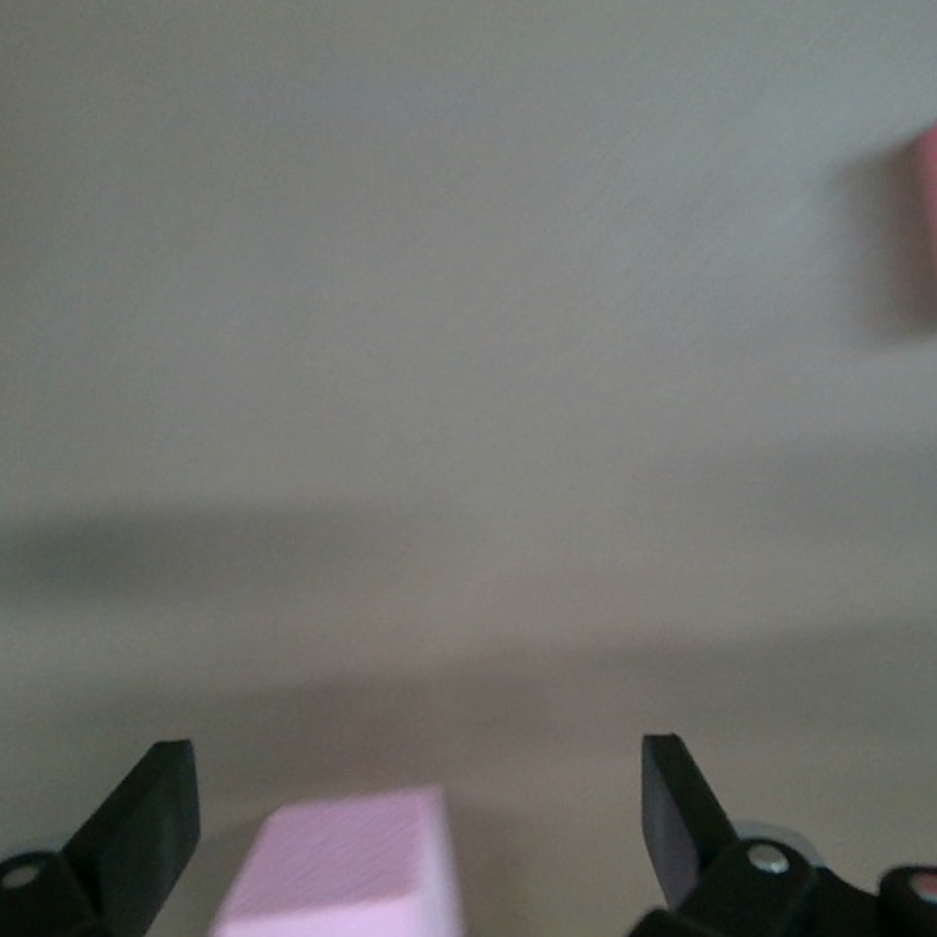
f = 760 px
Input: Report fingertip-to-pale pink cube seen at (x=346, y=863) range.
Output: 7.5 centimeters
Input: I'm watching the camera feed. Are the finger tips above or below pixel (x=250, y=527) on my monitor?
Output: below
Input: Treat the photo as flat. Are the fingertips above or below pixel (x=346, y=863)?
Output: above
